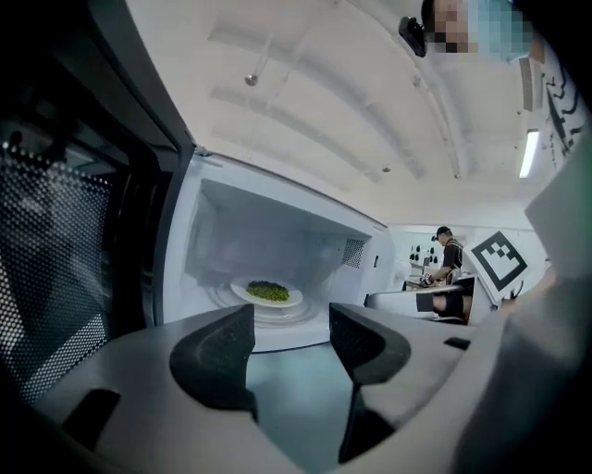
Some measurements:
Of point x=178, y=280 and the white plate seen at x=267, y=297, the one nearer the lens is point x=178, y=280.
